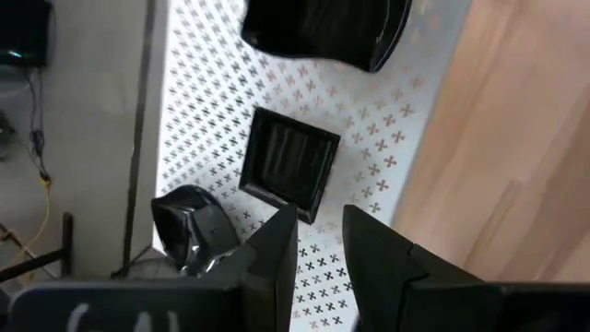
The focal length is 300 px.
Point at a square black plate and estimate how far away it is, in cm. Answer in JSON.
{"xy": [291, 148], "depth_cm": 19.4}
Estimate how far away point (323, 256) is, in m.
0.218
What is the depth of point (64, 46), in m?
2.000
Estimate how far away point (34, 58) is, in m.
2.070
